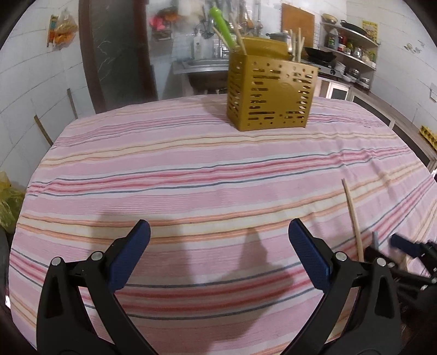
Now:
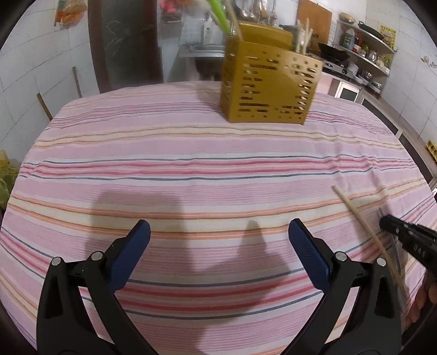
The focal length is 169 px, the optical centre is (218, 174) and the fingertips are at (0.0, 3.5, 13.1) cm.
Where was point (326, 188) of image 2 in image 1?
[335, 180]
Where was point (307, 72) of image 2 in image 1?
[305, 78]
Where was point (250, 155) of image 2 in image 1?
[265, 158]
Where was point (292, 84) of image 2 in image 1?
[293, 91]
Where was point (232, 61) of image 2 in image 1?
[239, 74]
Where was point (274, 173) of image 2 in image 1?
[289, 172]
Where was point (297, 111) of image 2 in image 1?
[299, 115]
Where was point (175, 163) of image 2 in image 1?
[197, 171]
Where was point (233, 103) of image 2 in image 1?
[243, 113]
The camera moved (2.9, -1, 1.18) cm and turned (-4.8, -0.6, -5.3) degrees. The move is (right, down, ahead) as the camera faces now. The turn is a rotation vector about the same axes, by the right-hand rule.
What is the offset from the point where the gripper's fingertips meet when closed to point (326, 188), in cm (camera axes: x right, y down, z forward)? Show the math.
Match in image 1: (335, 180)
Lens distortion: too large to triangulate
Estimated depth ≈ 18.4 cm
Right of the camera ≈ 13.9 cm
Down from the camera ≈ 1.8 cm
From the fingertips = (right, down, depth) − fingertips = (13.9, 1.8, 18.4) − (0.0, 3.5, 13.1) = (13.9, -1.7, 5.3) cm
Would the fingertips close on that exact spot? no
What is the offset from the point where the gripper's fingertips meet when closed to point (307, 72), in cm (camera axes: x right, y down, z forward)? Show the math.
Match in image 1: (305, 78)
Lens distortion: too large to triangulate
Estimated depth ≈ 20.4 cm
Right of the camera ≈ 14.2 cm
Down from the camera ≈ -16.2 cm
From the fingertips = (right, down, depth) − fingertips = (14.2, -16.2, 20.4) − (0.0, 3.5, 13.1) = (14.2, -19.7, 7.3) cm
Would the fingertips close on that exact spot? no
